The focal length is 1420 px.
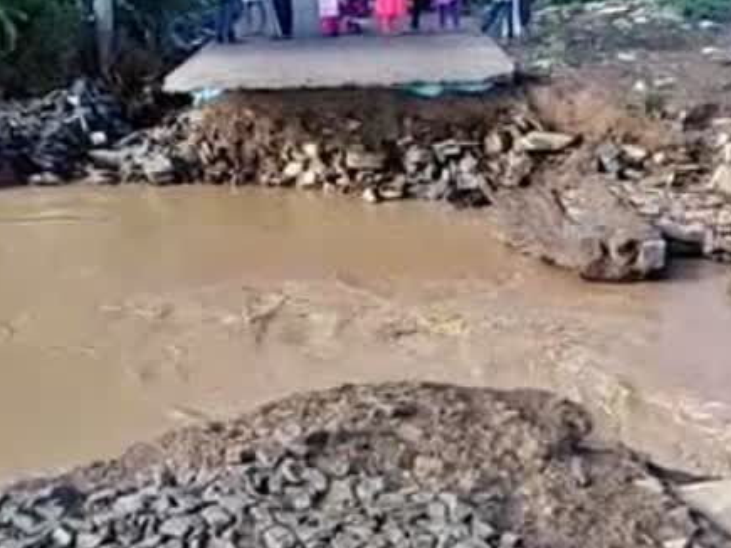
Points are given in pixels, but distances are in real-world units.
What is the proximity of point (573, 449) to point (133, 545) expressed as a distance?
7.83 feet

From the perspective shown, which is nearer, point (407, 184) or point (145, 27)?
point (407, 184)

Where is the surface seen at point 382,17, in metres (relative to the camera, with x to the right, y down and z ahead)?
(0.23, -3.53, 19.47)

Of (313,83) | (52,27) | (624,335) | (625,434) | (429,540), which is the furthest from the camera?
(52,27)

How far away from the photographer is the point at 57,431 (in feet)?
30.1

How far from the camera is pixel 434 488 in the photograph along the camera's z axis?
675 cm

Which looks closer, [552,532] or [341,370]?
[552,532]

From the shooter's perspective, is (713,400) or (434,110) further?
(434,110)

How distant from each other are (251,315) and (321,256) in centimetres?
203

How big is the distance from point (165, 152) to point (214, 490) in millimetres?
10584

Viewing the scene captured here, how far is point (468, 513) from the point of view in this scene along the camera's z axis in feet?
21.1

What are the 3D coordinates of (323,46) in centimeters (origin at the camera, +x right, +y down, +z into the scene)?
(-52, -283, 1754)

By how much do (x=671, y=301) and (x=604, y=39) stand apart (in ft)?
26.5

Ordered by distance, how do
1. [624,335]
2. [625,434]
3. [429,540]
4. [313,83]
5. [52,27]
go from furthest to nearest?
[52,27]
[313,83]
[624,335]
[625,434]
[429,540]

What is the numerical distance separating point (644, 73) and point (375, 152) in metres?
3.34

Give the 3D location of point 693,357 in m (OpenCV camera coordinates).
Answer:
(2.41, 0.61, 10.64)

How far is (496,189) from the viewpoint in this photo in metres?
15.1

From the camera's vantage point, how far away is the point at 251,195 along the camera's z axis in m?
15.9

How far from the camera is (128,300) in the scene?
12.1 metres

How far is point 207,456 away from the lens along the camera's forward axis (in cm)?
724

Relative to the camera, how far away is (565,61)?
17422mm

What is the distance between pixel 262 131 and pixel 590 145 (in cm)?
376

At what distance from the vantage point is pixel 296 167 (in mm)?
16168
